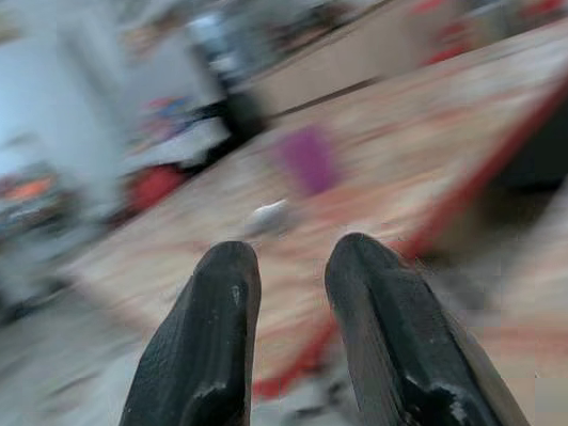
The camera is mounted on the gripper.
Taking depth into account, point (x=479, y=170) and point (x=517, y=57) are 47.7cm apart.
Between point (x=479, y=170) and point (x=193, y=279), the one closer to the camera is point (x=193, y=279).
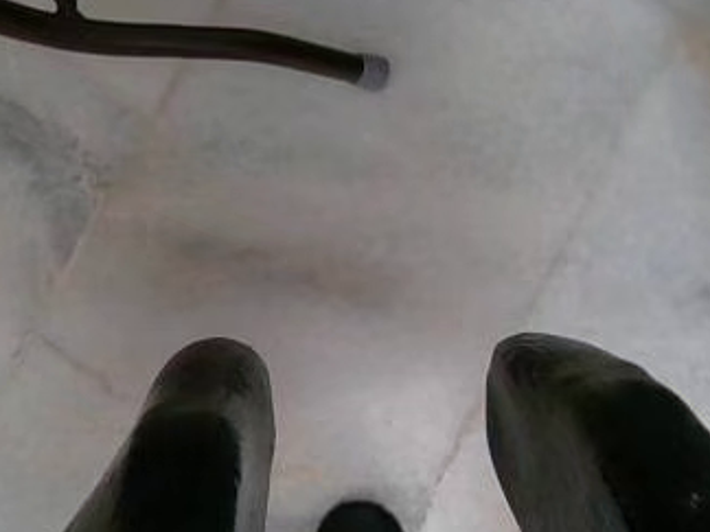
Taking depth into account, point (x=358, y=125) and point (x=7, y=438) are 35.8cm apart.
